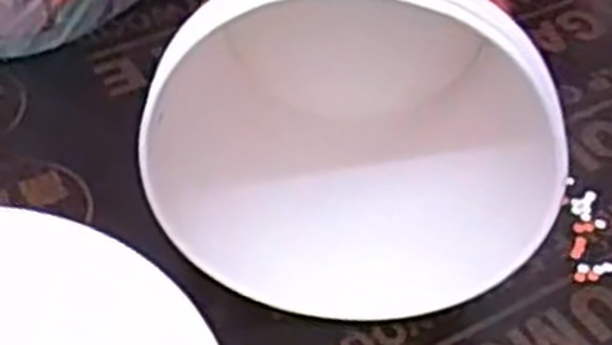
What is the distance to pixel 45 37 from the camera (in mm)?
558

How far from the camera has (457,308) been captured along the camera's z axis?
17.76 inches

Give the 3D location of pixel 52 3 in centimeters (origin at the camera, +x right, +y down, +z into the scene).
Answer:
(-13.5, -9.0, 54.4)

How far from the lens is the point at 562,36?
0.611 metres

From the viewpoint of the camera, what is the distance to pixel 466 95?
0.518m

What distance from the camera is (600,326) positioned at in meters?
0.465

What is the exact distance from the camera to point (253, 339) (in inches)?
17.35

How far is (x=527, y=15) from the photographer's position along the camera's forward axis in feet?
2.036

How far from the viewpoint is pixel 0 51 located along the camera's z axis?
548 millimetres

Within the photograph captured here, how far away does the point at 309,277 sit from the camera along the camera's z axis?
46.3 centimetres

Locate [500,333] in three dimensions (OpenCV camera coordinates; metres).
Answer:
(0.087, 0.072, 0.456)

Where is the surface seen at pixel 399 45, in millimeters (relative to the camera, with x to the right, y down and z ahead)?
(47, -64, 510)
